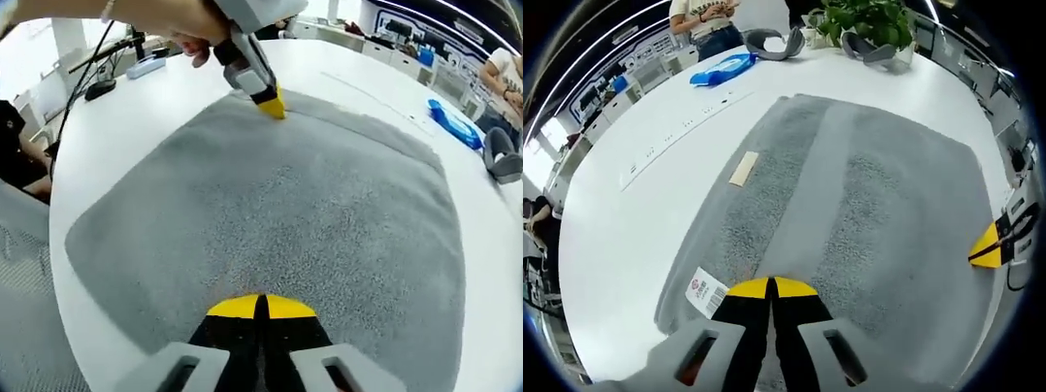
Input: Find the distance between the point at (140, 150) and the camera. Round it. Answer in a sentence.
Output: From the viewpoint of this photo, the point at (140, 150) is 21 cm away.
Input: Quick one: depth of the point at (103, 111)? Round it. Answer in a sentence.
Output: The camera is separated from the point at (103, 111) by 30 cm.
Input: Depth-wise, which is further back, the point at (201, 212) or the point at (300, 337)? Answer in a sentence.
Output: Of the point at (201, 212) and the point at (300, 337), the one farther from the camera is the point at (201, 212).
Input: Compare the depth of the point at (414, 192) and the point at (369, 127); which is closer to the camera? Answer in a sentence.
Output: In the depth comparison of the point at (414, 192) and the point at (369, 127), the closer one is the point at (414, 192).
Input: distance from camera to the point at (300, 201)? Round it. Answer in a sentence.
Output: The point at (300, 201) lies at roughly 17 cm from the camera.
